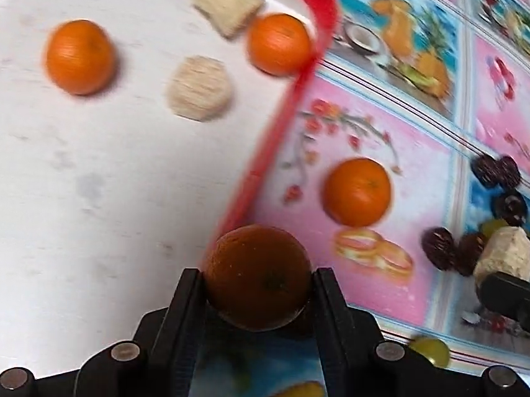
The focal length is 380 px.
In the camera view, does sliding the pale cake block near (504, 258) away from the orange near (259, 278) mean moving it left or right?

right

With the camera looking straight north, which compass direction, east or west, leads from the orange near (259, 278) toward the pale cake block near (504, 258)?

east

